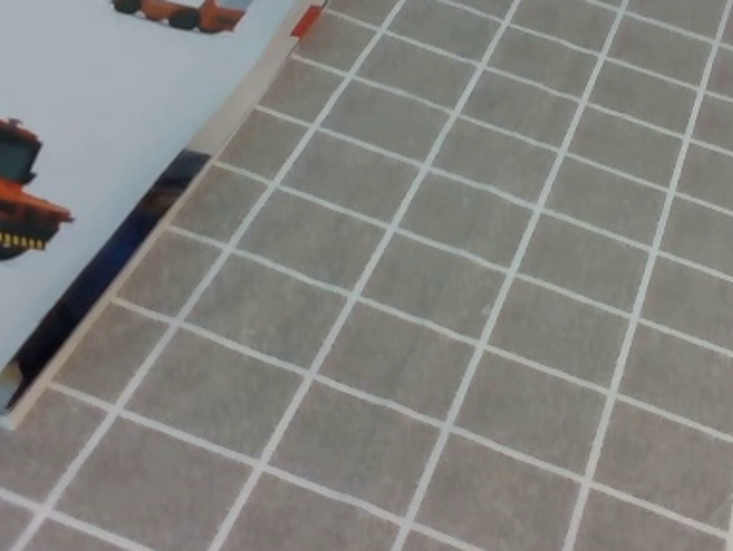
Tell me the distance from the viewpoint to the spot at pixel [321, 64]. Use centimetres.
50.0 cm

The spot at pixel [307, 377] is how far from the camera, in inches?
15.2 in

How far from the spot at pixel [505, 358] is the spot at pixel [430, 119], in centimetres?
12.6 cm

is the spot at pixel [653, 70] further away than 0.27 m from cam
yes

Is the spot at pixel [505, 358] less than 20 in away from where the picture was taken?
yes

